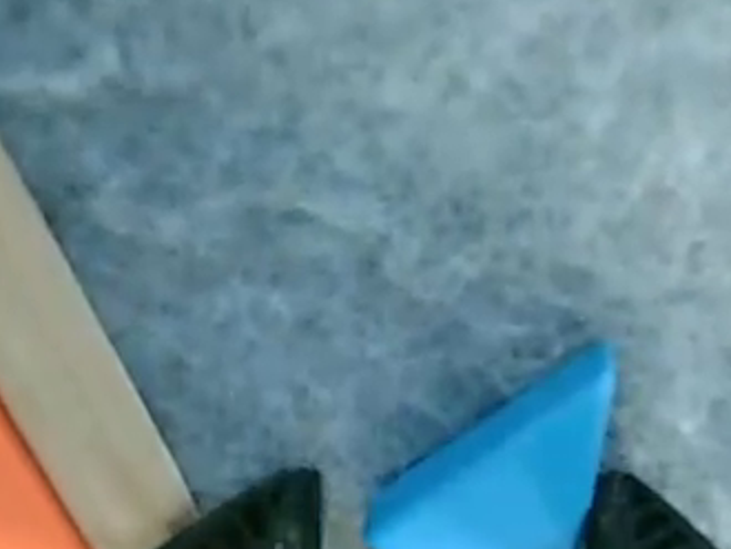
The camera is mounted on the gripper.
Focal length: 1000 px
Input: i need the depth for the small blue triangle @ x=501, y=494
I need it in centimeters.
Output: 11.0
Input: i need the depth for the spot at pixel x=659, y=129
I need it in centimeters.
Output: 9.8
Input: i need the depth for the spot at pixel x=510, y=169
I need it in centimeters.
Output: 10.0
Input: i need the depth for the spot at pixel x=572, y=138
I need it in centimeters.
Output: 9.9
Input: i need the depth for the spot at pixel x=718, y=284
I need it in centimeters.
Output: 10.4
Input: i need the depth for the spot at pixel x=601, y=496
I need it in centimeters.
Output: 11.2
